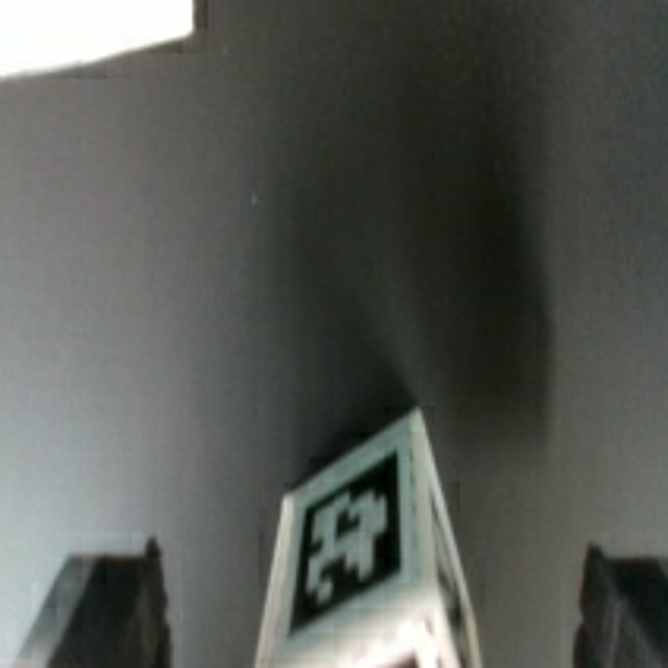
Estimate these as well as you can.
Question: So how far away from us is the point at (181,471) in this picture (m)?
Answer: Approximately 0.106 metres.

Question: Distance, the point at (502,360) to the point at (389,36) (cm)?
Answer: Somewhere around 4.0 centimetres.

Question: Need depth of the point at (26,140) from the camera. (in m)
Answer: Its depth is about 0.093 metres.

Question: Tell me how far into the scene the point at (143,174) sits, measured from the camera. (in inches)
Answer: The depth is 3.7 inches.

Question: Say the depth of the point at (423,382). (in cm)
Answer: The camera is 9.7 centimetres from the point at (423,382).

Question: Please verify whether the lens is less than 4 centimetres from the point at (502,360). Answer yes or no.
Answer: no

